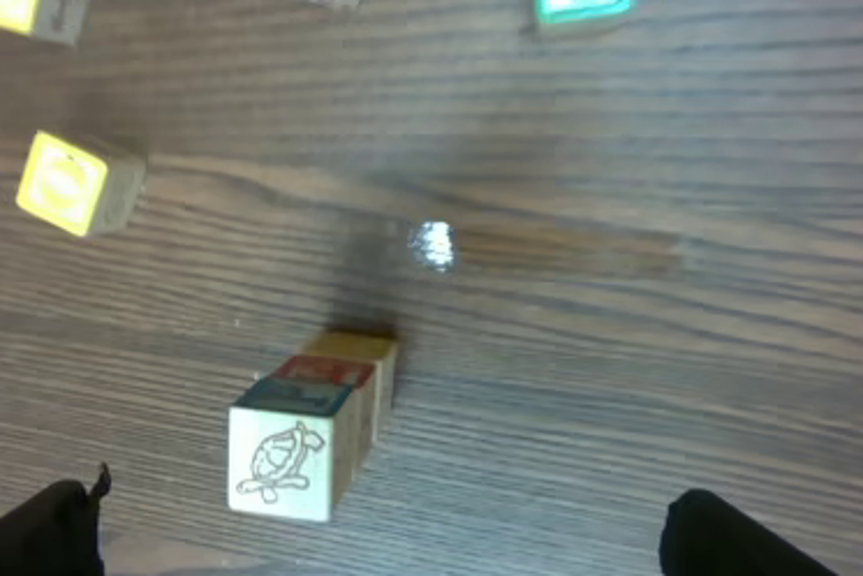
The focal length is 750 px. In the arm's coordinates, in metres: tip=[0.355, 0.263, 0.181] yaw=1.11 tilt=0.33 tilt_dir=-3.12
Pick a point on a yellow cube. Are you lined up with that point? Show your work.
Yellow cube: at (75, 181)
Spot straight below the gripper: (481, 275)
Error right in the image ≈ -0.146 m
Error up in the image ≈ 0.034 m
Image right, in the arm's axes = (cos(yaw), sin(yaw)) = (cos(1.11), sin(1.11)) = (0.445, 0.896)
Image up, in the arm's axes = (-sin(yaw), cos(yaw)) = (-0.896, 0.445)
Move = error right × image right + error up × image up = -0.146 × (0.445, 0.896) + 0.034 × (-0.896, 0.445) = (-0.095, -0.116) m
Target = tip + move = (0.355, 0.263) + (-0.095, -0.116) = (0.260, 0.147) m
Length of the move = √((-0.095)² + (-0.116)²) = 0.150 m
Lined up (within 0.02 m)? 0.150 ≥ 0.02, so no
